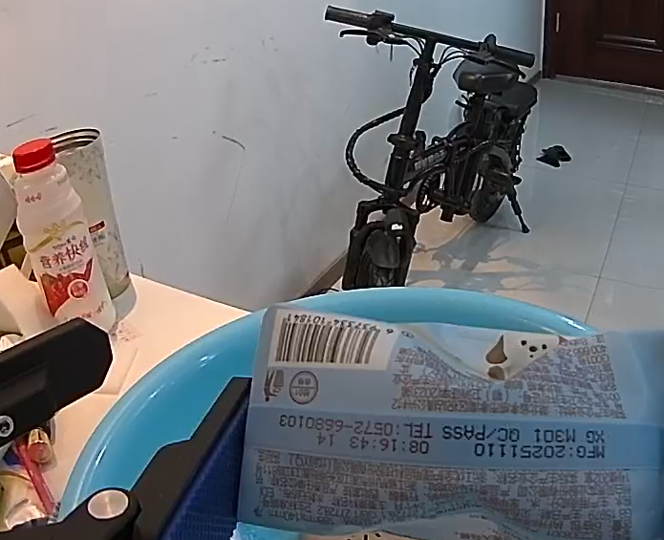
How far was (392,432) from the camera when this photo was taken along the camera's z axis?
9.0cm

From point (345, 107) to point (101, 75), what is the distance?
877mm

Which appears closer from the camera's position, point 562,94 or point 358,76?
point 358,76

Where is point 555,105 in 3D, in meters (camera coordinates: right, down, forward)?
(1.293, -0.968, 3.168)

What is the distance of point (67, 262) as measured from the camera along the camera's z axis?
1.597ft

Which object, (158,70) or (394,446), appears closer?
(394,446)

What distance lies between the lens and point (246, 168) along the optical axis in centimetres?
140.3

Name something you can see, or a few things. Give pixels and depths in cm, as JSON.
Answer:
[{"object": "basin", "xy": [143, 406], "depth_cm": 28.8}]

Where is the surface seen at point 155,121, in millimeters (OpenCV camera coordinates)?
(-364, -285, 1117)

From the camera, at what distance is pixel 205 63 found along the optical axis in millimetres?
1193

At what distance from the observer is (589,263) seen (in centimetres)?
182.3

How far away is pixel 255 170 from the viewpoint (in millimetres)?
1433

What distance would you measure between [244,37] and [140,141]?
1.192 feet

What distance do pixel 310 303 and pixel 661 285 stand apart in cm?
170.4

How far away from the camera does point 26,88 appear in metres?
0.85

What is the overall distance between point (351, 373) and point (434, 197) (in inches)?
66.74

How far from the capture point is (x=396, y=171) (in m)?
1.37

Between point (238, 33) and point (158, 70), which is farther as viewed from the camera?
point (238, 33)
